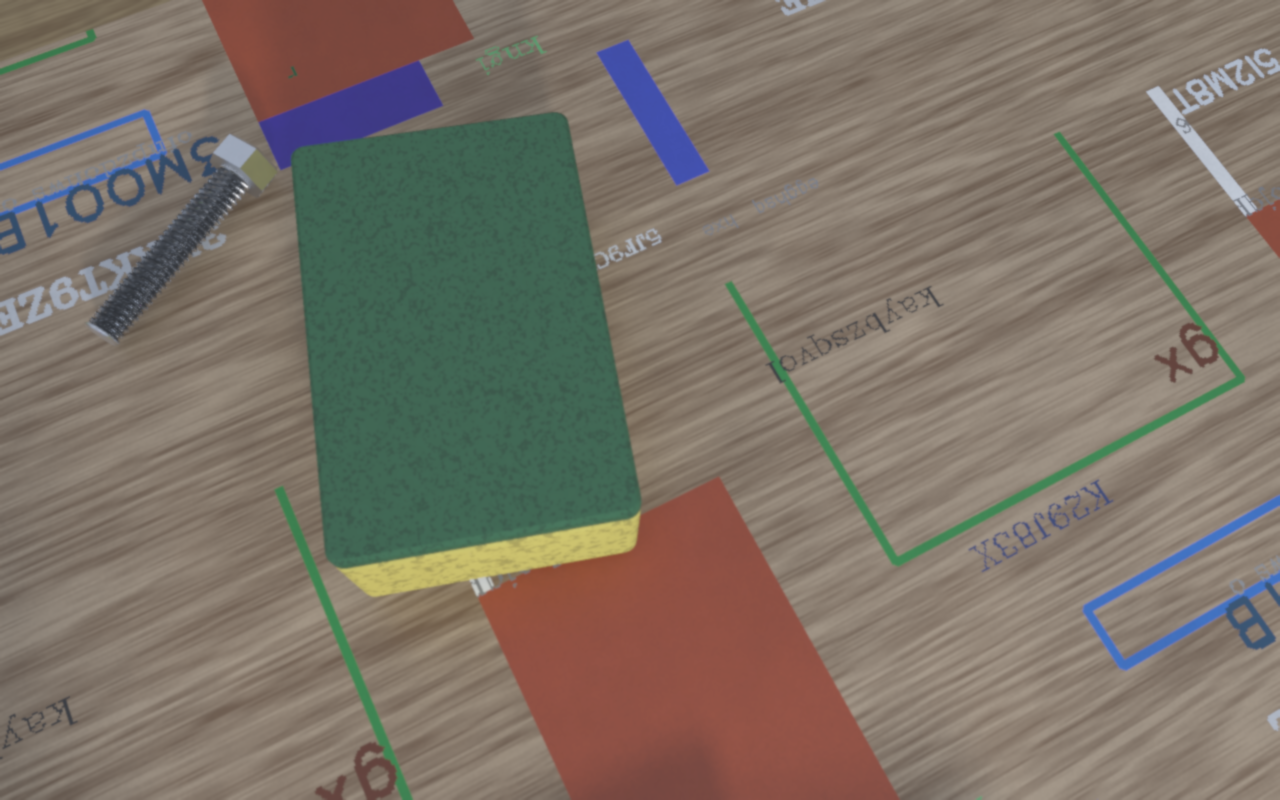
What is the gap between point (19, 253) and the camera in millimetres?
292

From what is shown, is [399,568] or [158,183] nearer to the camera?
[399,568]

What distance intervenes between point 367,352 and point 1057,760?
190 mm

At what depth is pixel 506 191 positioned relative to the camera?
258mm

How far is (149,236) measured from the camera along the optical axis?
29.5 cm

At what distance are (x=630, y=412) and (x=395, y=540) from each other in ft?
0.259

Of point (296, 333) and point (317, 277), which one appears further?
point (296, 333)

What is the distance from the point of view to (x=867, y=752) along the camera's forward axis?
253mm

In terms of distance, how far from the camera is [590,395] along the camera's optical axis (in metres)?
0.240

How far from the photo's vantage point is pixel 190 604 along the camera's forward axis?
0.853ft

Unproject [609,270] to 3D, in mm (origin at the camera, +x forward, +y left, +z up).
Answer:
(296, 9, 36)

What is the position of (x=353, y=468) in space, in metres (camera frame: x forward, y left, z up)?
(0.232, 0.063, -0.015)

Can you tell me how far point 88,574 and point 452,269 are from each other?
4.67 inches

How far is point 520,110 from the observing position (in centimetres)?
31.4

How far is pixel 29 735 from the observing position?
0.248 meters

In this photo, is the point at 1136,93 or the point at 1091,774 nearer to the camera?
the point at 1091,774

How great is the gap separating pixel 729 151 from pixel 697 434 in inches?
3.49
